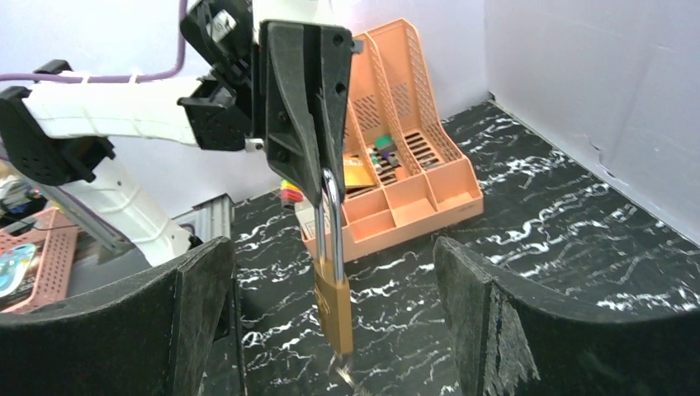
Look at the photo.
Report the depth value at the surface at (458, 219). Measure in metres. ~0.664 metres
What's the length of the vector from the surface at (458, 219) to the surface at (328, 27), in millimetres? ~500 millimetres
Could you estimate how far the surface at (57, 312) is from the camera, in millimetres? ~71 millimetres
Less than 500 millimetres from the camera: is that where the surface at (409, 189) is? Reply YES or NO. NO
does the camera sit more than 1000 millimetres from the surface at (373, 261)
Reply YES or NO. NO
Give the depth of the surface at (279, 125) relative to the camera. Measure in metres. ~0.256 metres
